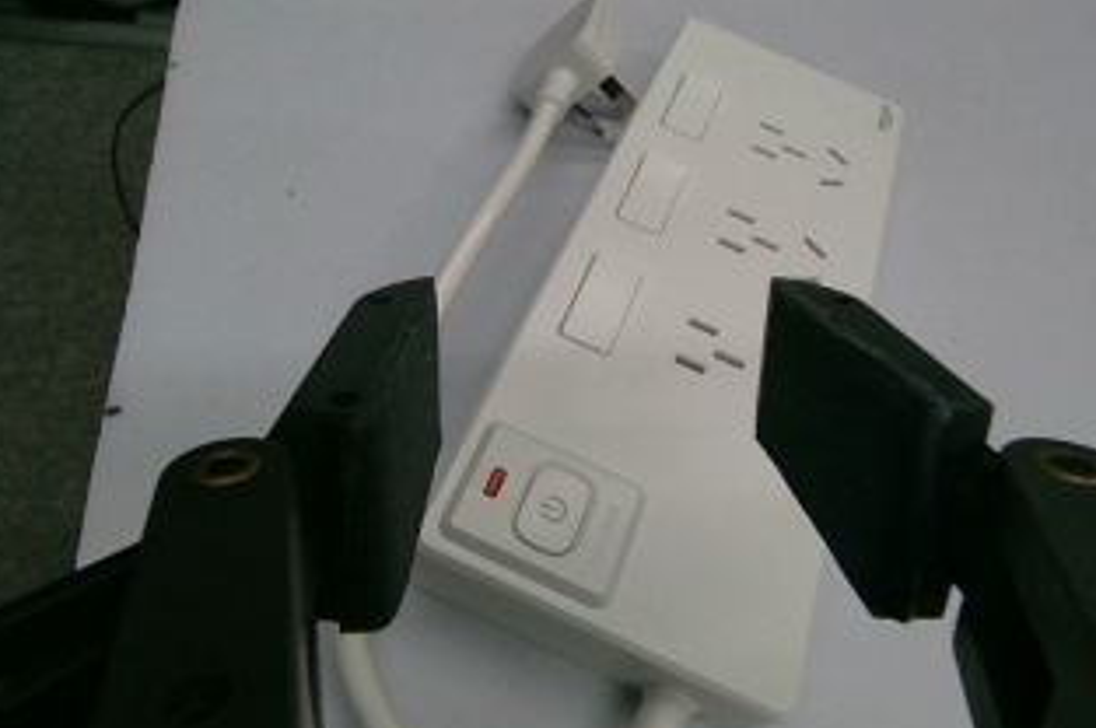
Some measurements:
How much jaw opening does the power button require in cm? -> The width of the power button is 1.3cm.
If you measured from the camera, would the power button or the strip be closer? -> Of the power button and the strip, the lower depth value goes to the power button.
